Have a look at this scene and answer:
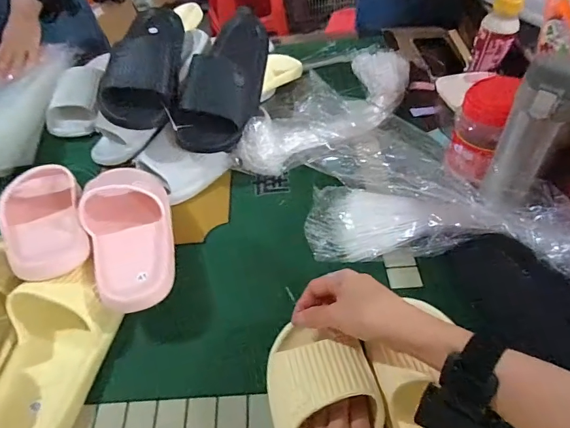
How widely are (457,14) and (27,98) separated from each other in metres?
0.865

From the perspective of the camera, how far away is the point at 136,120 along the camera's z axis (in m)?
0.588

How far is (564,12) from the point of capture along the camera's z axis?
44.4 centimetres

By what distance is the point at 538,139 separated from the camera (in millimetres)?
433

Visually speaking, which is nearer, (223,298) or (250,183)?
(223,298)

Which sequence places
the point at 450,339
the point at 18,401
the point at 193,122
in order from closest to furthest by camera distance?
1. the point at 450,339
2. the point at 18,401
3. the point at 193,122

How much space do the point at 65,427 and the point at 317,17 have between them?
8.076 ft

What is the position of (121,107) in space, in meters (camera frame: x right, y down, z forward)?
(-0.236, -0.153, 0.583)

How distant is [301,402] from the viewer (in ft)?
1.174

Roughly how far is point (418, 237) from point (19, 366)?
1.550 feet

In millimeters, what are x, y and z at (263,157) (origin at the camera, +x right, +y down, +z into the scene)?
(-32, -83, 594)

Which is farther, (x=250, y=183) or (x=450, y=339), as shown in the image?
(x=250, y=183)

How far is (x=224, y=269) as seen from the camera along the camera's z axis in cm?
52.6

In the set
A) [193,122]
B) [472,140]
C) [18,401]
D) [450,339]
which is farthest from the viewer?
[193,122]

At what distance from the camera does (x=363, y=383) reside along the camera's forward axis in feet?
1.187

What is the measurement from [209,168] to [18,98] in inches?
15.58

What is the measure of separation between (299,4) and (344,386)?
2.423 metres

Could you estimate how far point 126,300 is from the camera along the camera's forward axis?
433 mm

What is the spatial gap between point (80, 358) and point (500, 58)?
726 mm

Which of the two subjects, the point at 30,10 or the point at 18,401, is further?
the point at 30,10

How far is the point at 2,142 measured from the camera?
2.280ft

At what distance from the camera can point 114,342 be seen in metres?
0.459

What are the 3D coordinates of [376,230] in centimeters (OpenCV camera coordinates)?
(11.5, 2.1, 51.1)
